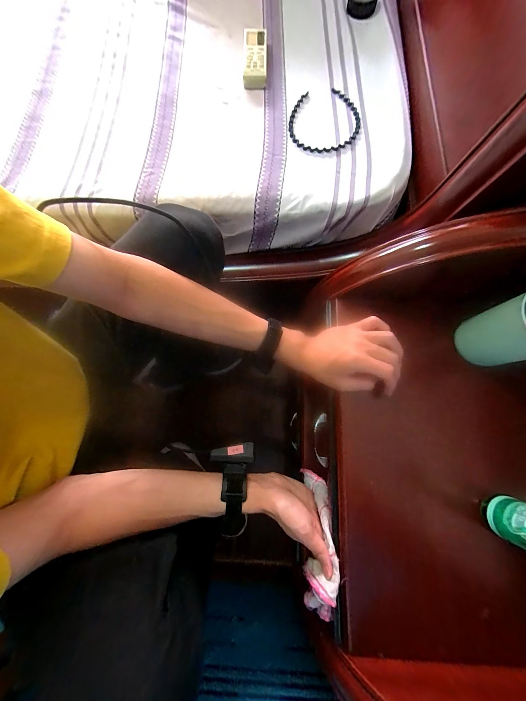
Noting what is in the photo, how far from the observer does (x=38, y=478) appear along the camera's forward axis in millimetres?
319

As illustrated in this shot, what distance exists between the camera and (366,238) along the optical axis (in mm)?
443

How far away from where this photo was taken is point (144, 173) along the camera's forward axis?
1.381ft

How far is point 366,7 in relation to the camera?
508 millimetres

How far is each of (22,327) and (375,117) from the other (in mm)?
1031

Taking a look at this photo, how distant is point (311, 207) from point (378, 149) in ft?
2.368

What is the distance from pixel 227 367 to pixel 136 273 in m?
0.457

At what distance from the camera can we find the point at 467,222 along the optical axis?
28.2 cm

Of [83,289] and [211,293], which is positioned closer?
[83,289]

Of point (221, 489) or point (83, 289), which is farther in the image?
point (221, 489)

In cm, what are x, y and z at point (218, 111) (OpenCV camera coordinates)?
(-8.9, -47.9, 48.9)

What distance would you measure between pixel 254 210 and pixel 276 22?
0.472m

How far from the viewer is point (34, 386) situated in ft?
0.965

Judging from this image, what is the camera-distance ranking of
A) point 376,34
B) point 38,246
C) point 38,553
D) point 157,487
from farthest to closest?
1. point 376,34
2. point 157,487
3. point 38,553
4. point 38,246

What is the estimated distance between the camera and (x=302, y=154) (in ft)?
1.358

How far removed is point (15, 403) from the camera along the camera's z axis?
0.935 feet

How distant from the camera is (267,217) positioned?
0.407 meters

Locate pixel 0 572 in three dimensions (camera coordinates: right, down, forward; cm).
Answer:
(-22.5, 19.1, 21.0)

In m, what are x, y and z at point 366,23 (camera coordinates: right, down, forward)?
(0.220, -0.693, 0.517)

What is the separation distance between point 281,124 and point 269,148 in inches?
2.41

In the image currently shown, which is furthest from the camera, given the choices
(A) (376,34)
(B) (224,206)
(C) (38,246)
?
(A) (376,34)

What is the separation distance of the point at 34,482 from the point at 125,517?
0.444 feet

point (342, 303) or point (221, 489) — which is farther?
point (342, 303)
